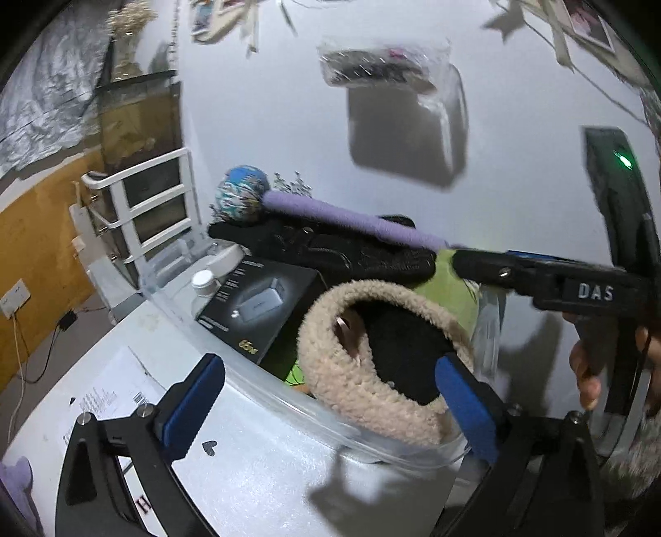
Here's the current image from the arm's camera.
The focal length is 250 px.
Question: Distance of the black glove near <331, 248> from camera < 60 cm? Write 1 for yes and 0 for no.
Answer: 1

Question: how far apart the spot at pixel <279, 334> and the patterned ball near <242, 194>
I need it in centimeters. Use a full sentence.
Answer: Going straight from the spot at pixel <279, 334> to the patterned ball near <242, 194> covers 17.1 cm.

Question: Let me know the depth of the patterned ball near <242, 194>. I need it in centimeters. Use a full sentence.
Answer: The estimated depth of the patterned ball near <242, 194> from the camera is 26.8 cm.

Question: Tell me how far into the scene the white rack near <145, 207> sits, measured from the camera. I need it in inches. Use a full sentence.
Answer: In camera coordinates, the white rack near <145, 207> has a depth of 16.4 in.

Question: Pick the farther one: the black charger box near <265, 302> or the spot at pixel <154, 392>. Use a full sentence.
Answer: For the black charger box near <265, 302> versus the spot at pixel <154, 392>, the deeper object is the spot at pixel <154, 392>.

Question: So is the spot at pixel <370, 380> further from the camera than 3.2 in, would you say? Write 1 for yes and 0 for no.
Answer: 1

